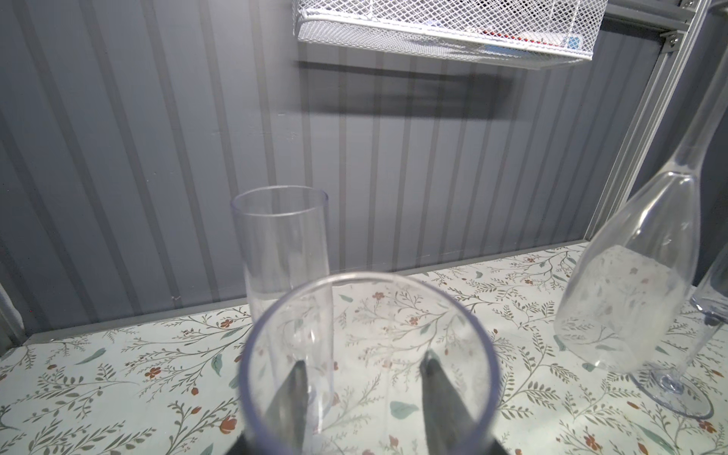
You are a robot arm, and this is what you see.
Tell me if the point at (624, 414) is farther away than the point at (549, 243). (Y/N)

N

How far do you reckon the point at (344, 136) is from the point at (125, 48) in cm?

27.8 cm

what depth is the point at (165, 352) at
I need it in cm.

33.4 cm

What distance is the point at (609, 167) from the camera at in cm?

63.5 cm

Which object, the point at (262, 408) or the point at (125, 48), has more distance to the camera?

the point at (125, 48)

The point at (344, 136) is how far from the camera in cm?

41.0 cm

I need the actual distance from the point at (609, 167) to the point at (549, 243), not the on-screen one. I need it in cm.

22.0 cm

